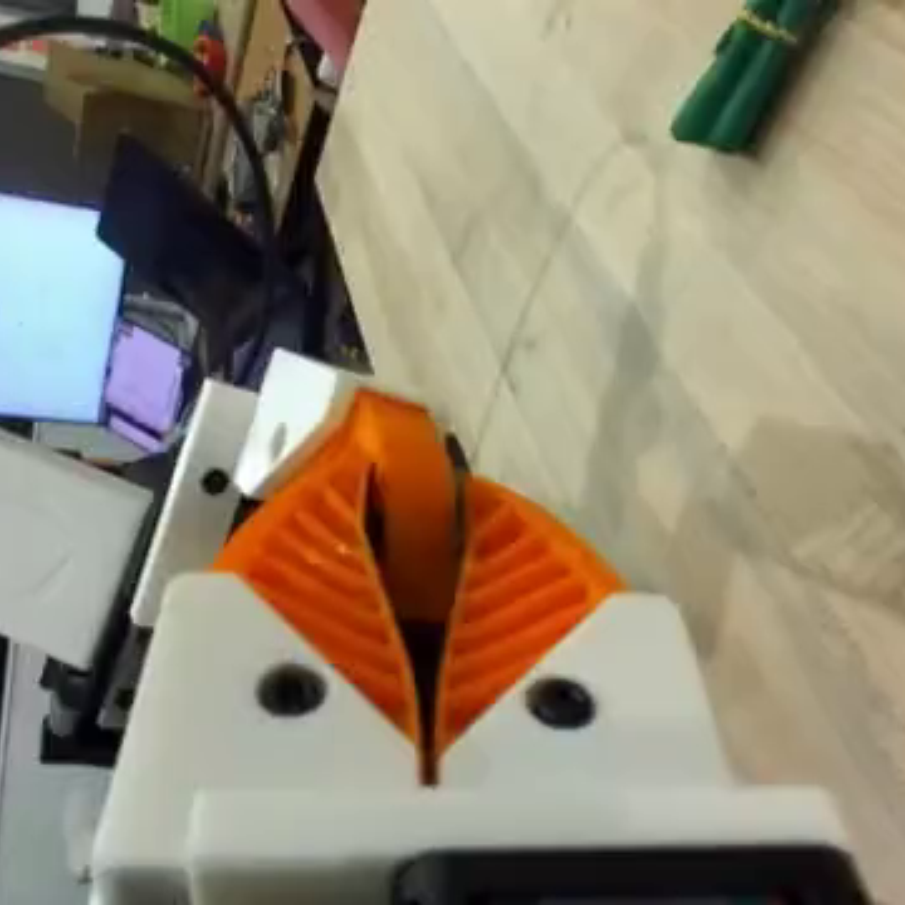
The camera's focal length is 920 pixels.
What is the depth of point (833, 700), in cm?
27.6
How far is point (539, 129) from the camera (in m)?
0.478
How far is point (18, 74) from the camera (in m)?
2.492
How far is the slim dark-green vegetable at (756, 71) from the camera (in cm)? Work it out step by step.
Actual size ≈ 2.9 cm
Edges: (714, 48), (788, 89)
Size in the image = sqrt((788 - 714)^2 + (89 - 48)^2) = 85 px
Depth = focal length * actual size / size in the image = 920 * 2.9 / 85 = 31.4 cm
